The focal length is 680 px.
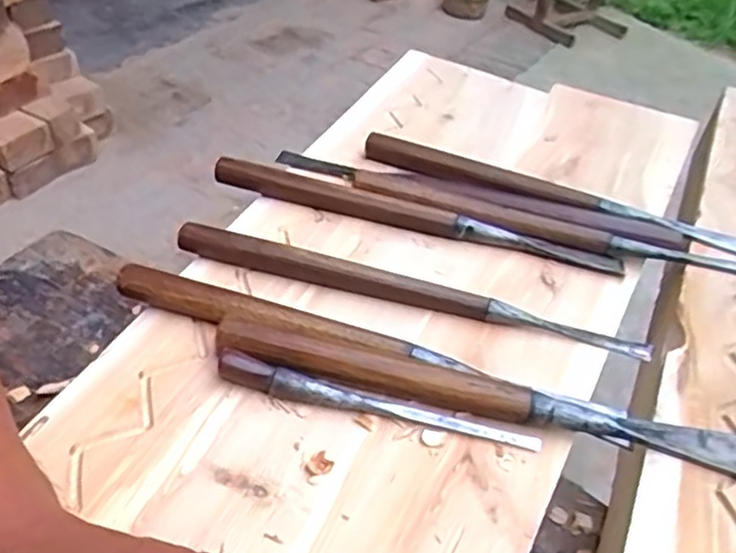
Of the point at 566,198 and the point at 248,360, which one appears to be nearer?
the point at 248,360

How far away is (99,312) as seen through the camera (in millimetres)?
431

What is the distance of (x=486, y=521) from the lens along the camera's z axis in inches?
10.85

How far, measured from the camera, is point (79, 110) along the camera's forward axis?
1.508m

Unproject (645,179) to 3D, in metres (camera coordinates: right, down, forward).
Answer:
(0.209, -0.073, 0.521)

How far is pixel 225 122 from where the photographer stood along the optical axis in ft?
5.519

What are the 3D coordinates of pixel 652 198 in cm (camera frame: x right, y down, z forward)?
(21.5, -5.9, 52.0)

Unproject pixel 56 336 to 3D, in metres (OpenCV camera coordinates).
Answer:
(-0.191, 0.036, 0.412)

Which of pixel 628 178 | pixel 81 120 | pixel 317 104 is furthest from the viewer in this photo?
pixel 317 104

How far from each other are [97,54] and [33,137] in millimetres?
677

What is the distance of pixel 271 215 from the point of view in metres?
0.432

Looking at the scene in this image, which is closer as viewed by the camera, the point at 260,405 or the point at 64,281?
the point at 260,405

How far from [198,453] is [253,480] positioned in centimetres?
2.6

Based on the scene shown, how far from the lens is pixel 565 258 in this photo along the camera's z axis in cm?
41.2

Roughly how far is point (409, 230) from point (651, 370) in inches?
6.19

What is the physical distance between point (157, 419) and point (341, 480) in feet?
0.280

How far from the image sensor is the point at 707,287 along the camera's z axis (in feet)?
1.281

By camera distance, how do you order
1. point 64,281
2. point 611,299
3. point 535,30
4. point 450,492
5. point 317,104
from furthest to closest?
point 535,30
point 317,104
point 64,281
point 611,299
point 450,492

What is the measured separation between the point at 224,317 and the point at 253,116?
4.863 ft

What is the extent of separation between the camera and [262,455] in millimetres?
287

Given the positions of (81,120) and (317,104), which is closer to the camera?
(81,120)

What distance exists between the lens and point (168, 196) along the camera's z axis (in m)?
1.455

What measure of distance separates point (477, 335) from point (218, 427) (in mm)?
145
